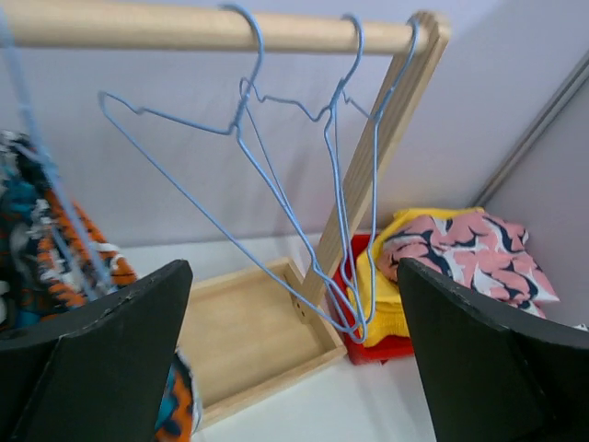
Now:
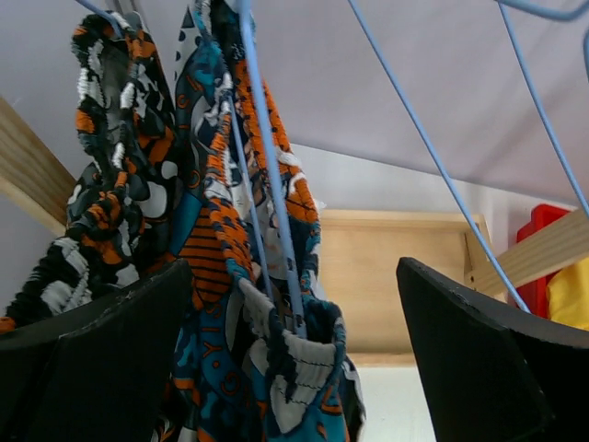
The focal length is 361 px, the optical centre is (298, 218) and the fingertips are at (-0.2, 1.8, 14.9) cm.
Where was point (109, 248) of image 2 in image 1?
out of view
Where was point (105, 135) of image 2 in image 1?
out of view
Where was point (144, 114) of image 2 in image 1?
out of view
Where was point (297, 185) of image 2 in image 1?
[118, 263]
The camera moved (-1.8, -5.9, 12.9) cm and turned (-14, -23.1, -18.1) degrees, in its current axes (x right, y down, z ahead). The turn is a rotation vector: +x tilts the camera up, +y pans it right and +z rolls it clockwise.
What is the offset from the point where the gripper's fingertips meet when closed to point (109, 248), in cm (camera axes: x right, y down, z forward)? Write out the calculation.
In image 1: out of view, so can't triangulate
Depth ≈ 18.1 cm
Right of the camera = (x − centre x) × depth ÷ focal length = (109 − 298) × 18.1 ÷ 361 = -9.5 cm
Down from the camera = (y − centre y) × depth ÷ focal length = (248 − 218) × 18.1 ÷ 361 = 1.5 cm
Offset = (right, down, depth) − fingertips = (-9.5, 1.5, 18.1) − (-0.2, 1.8, 14.9) = (-9.3, -0.3, 3.2) cm
Is that point where the fingertips would close? no
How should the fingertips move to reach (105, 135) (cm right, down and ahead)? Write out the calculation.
In image 1: out of view, so can't triangulate
Depth ≈ 24.5 cm
Right of the camera = (x − centre x) × depth ÷ focal length = (105 − 298) × 24.5 ÷ 361 = -13.1 cm
Down from the camera = (y − centre y) × depth ÷ focal length = (135 − 218) × 24.5 ÷ 361 = -5.6 cm
Offset = (right, down, depth) − fingertips = (-13.1, -5.6, 24.5) − (-0.2, 1.8, 14.9) = (-12.9, -7.4, 9.6) cm
Is that point where the fingertips would close? no
